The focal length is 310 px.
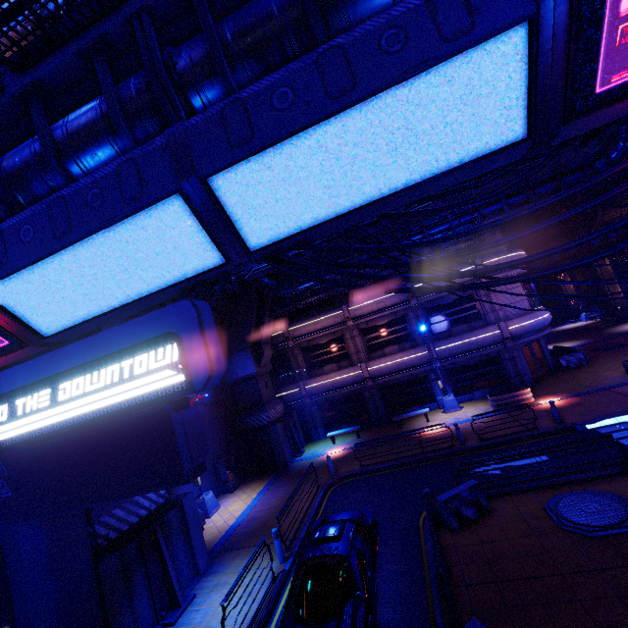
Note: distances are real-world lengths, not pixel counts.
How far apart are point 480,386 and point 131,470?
23987 millimetres

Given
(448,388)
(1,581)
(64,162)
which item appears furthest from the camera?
(448,388)

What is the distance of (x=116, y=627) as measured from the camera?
27.1 feet

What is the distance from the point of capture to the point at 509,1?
12.1ft

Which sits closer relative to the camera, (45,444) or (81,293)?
(45,444)

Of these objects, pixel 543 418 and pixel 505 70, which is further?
pixel 543 418

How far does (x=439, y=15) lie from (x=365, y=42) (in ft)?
3.00

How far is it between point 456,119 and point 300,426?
24501 millimetres

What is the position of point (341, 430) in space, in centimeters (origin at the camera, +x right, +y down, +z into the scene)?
(199, 827, 2234)

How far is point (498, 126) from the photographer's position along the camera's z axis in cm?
442

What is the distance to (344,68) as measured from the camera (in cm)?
416

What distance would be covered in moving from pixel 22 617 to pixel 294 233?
34.6ft

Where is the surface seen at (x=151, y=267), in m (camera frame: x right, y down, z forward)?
(-2.95, -0.85, 5.70)

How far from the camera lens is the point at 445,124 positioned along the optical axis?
4.39 metres

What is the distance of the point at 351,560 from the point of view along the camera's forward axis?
765 centimetres

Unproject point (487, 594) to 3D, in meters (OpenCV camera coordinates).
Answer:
(3.98, 6.44, 7.21)

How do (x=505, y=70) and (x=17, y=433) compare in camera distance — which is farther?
(x=505, y=70)

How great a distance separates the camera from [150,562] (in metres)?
9.77

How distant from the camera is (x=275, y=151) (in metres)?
4.55

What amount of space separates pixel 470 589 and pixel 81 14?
13.7 meters

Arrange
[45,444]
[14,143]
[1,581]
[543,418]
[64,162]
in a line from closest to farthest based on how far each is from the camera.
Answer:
[45,444] → [64,162] → [14,143] → [1,581] → [543,418]

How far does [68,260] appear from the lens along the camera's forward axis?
18.2 feet

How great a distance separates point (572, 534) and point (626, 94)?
982cm
